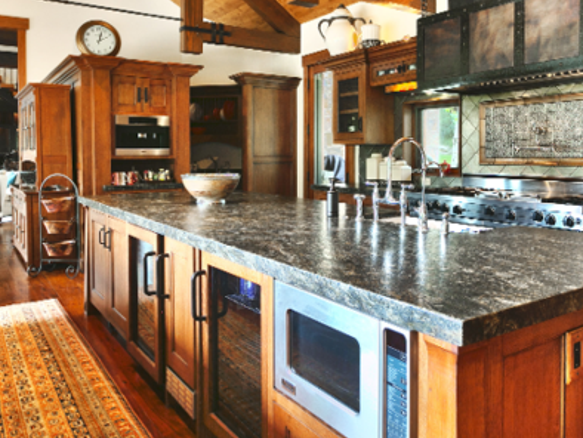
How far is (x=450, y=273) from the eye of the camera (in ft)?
4.48

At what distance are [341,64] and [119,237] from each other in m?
3.59

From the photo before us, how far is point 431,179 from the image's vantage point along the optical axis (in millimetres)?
4975

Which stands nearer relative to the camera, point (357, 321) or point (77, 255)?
point (357, 321)

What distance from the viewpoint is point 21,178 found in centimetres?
643

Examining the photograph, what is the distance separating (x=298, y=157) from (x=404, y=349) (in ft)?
20.5

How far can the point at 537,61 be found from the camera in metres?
3.44

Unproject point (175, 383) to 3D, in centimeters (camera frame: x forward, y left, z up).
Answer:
(246, 53, -74)

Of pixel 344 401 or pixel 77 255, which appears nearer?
pixel 344 401

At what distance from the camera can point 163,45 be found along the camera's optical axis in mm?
7790

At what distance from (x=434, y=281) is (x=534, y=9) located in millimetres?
2957

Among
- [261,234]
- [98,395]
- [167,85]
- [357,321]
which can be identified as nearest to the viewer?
[357,321]

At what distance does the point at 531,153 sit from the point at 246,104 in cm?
387

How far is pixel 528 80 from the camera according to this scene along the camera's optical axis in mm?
3808

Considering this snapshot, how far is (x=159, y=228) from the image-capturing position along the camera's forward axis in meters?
2.28

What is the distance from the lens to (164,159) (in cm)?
636

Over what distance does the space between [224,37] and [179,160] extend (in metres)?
1.58

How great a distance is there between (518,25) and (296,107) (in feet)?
13.1

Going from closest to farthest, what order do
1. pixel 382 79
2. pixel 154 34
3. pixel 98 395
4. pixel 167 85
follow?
pixel 98 395, pixel 382 79, pixel 167 85, pixel 154 34

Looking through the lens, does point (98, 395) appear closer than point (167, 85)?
Yes

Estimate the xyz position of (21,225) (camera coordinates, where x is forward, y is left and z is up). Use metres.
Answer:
(5.91, 3.04, -0.06)

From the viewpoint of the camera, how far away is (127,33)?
25.0 ft

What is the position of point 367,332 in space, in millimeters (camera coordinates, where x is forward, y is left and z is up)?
(1283, -181, -264)
